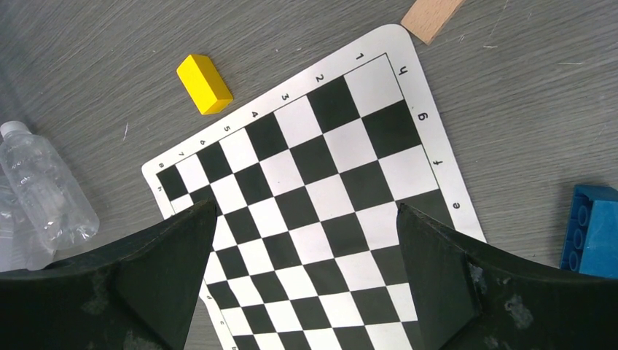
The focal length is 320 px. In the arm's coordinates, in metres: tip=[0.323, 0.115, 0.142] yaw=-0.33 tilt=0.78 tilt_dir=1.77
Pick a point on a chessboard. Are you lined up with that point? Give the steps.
Chessboard: pixel (307, 165)
Where the gripper would land if lowered straight down: (377, 165)
Gap right in the image ≈ -0.064 m
Gap up in the image ≈ -0.006 m
Image right, in the arm's axes = (cos(yaw), sin(yaw)) = (cos(-0.33), sin(-0.33)) = (0.946, -0.324)
Image up, in the arm's axes = (-sin(yaw), cos(yaw)) = (0.324, 0.946)
Move = gap right · image right + gap up · image up = -0.064 · (0.946, -0.324) + (-0.006) · (0.324, 0.946) = (-0.062, 0.015) m
Goal = tip + move = (0.323, 0.115) + (-0.062, 0.015) = (0.261, 0.130) m
Distance to move = √((-0.062)² + 0.015²) = 0.064 m
Lined up (within 0.02 m)? 0.064 ≥ 0.02, so no
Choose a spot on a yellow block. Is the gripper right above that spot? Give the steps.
Yellow block: pixel (198, 74)
Where the gripper would land if lowered straight down: (377, 165)
Gap right in the image ≈ -0.161 m
Gap up in the image ≈ 0.075 m
Image right, in the arm's axes = (cos(yaw), sin(yaw)) = (cos(-0.33), sin(-0.33)) = (0.946, -0.324)
Image up, in the arm's axes = (-sin(yaw), cos(yaw)) = (0.324, 0.946)
Move = gap right · image right + gap up · image up = -0.161 · (0.946, -0.324) + 0.075 · (0.324, 0.946) = (-0.128, 0.123) m
Goal = tip + move = (0.323, 0.115) + (-0.128, 0.123) = (0.195, 0.238) m
Distance to move = √((-0.128)² + 0.123²) = 0.178 m
Lined up (within 0.02 m)? 0.178 ≥ 0.02, so no
